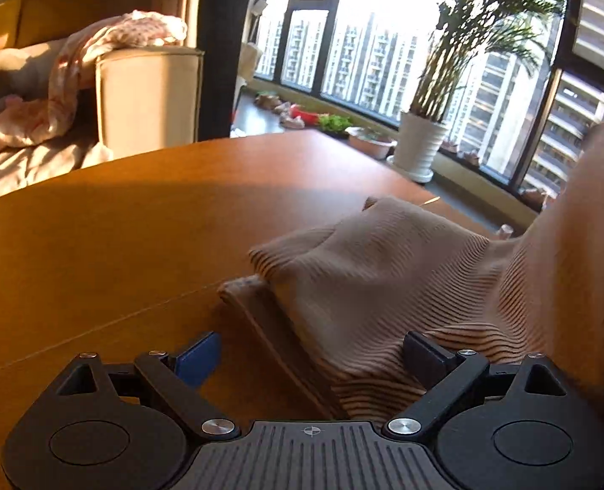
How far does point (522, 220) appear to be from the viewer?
1.620 meters

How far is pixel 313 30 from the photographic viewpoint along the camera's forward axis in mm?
2594

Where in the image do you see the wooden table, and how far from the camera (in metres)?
[119,242], 0.230 metres

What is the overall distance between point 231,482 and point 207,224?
0.245 meters

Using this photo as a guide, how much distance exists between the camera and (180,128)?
670 mm

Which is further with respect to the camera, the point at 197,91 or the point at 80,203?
the point at 197,91

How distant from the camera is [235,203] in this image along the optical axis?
0.998ft

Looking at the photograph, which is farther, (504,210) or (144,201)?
(504,210)

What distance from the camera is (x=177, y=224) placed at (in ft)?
0.860

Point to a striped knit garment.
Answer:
[395,267]

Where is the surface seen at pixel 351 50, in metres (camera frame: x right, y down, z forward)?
(0.425, -1.725, 2.403)

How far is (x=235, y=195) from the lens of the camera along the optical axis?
1.044 feet

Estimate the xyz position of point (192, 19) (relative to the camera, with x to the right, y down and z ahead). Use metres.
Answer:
(-0.367, -0.757, 0.812)

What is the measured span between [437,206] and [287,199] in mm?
201

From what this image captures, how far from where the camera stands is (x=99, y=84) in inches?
19.21

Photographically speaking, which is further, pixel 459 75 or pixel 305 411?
pixel 459 75

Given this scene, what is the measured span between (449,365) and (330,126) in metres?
2.437

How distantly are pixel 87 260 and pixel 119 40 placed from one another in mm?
597

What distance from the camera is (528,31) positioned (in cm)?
117.6

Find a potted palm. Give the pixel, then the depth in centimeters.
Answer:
(424, 149), 173.7 centimeters
